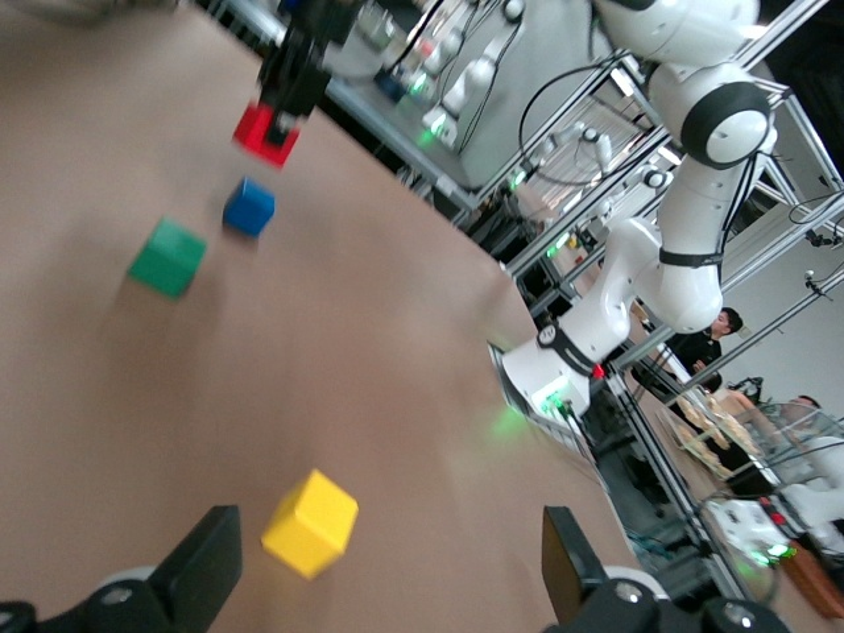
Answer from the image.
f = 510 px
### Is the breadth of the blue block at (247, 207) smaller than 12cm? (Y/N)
Y

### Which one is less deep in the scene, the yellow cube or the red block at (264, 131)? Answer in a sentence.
The yellow cube is closer to the camera.

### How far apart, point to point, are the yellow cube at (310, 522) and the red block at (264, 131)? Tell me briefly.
About 41.0cm, straight-line.

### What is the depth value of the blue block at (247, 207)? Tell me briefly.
67.9cm from the camera.

